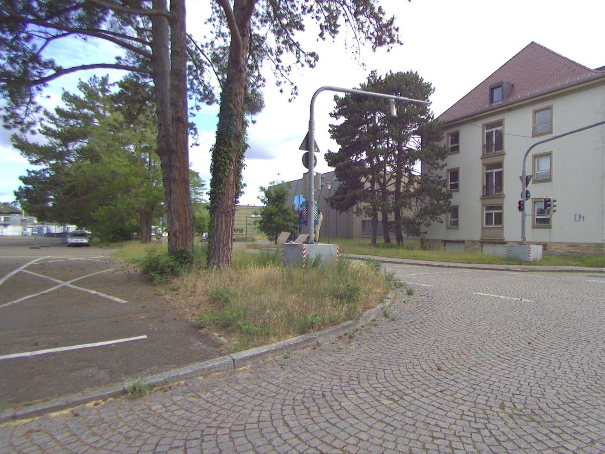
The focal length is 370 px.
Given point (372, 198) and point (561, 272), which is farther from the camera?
point (372, 198)

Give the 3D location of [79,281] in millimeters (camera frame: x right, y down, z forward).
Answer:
(-5474, 1295, 9594)

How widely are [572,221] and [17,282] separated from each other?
3121cm

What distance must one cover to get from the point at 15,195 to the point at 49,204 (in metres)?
3.85

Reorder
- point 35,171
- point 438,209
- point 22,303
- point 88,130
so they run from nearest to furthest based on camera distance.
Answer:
point 22,303 → point 438,209 → point 35,171 → point 88,130

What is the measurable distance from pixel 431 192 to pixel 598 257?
535 inches

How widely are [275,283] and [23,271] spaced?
7862mm

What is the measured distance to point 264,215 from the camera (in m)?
39.9

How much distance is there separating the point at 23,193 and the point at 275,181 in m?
25.0

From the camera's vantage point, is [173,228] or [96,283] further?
[173,228]

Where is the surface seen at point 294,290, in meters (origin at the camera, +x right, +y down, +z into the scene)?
(-0.16, 1.25, 7.65)

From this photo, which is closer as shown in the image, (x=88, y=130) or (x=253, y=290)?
(x=253, y=290)

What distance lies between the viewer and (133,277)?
1033cm

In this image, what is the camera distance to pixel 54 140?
138ft

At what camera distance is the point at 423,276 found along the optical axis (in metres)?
12.5

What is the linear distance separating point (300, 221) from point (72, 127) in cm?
3740

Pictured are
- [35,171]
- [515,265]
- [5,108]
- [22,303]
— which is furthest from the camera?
[35,171]

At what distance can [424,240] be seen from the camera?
125 feet

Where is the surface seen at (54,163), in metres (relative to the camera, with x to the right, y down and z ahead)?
(-24.05, -5.96, 38.10)

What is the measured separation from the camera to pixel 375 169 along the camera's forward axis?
33.1 m

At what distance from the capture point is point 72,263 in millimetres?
13743

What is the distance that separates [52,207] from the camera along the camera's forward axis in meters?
39.9

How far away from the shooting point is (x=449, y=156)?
3540 centimetres
